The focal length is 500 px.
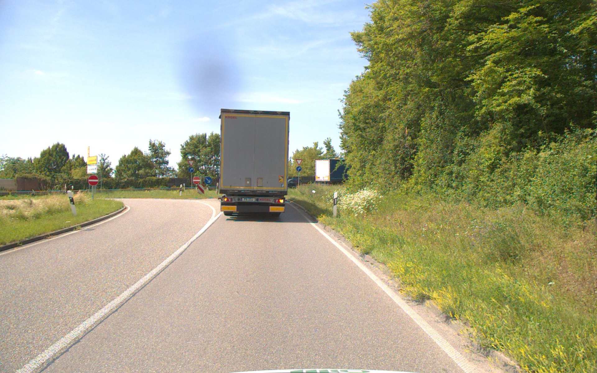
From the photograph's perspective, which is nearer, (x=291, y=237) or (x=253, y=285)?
(x=253, y=285)

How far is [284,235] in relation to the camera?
14.3 metres

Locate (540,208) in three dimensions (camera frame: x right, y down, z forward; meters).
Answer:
(4.71, 0.48, 9.97)

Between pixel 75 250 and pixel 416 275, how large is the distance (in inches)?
306

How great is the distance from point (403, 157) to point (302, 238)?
1008cm

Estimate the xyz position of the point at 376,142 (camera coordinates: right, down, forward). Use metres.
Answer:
(4.67, -2.51, 32.29)

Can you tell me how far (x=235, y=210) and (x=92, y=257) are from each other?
28.2 feet

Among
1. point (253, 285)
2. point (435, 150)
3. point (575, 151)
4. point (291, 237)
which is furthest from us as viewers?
point (435, 150)

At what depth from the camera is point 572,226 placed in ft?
29.0

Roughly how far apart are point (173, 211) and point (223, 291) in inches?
712

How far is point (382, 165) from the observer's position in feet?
88.1

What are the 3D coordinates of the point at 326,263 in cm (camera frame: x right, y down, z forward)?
(43, 144, 952)

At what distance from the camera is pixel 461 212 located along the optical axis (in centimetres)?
1388

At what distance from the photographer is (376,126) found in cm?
2939

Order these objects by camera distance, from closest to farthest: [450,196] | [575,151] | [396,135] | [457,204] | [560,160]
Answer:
[575,151]
[560,160]
[457,204]
[450,196]
[396,135]

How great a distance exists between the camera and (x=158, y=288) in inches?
279

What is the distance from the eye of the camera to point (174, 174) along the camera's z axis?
262 ft

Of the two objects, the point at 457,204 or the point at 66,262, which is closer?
the point at 66,262

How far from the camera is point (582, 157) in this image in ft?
31.7

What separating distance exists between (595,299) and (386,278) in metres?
2.92

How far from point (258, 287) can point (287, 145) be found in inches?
452

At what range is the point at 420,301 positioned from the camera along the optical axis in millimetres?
6413

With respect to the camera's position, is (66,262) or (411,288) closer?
(411,288)
